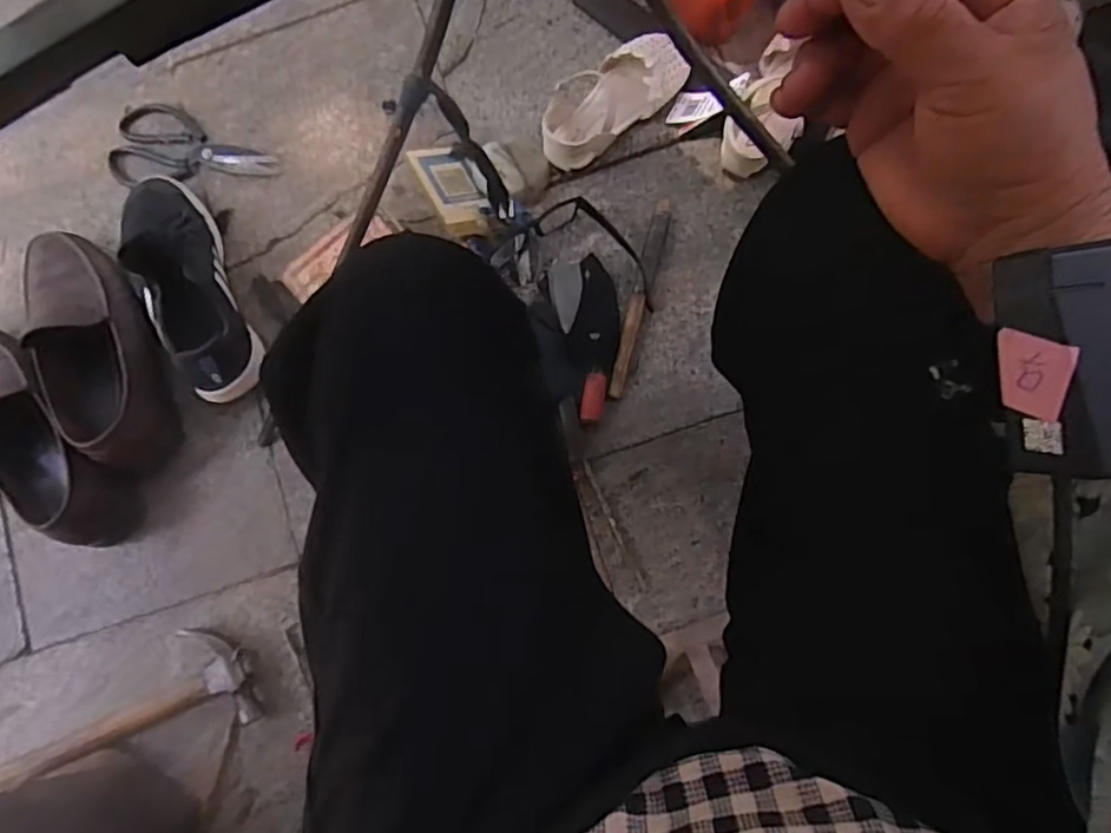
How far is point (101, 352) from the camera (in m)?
0.680
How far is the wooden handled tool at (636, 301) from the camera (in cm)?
72.7
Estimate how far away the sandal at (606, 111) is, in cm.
73.0
